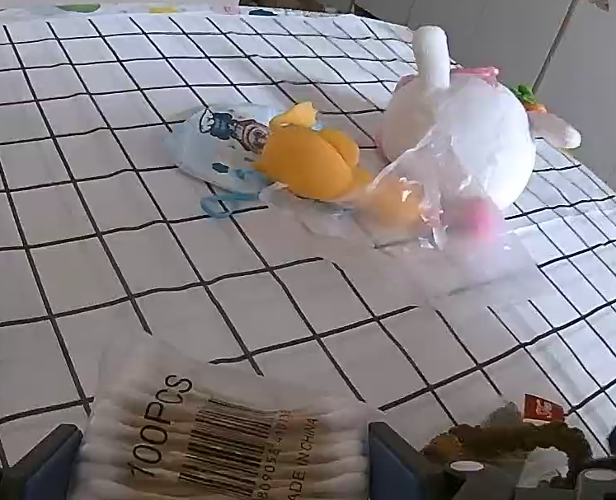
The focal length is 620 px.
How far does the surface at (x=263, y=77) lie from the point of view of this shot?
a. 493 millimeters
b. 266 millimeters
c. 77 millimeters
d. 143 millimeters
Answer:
a.
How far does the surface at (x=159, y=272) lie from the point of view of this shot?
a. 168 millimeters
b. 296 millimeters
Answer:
b.
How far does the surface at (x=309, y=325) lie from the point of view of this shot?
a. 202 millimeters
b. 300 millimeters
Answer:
b.
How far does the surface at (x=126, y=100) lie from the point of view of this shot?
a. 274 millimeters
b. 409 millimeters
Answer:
b.
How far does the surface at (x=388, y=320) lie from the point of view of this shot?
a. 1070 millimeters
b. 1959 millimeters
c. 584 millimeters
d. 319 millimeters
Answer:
d.
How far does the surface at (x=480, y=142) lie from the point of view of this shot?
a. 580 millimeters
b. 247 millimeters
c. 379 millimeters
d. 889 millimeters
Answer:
c.
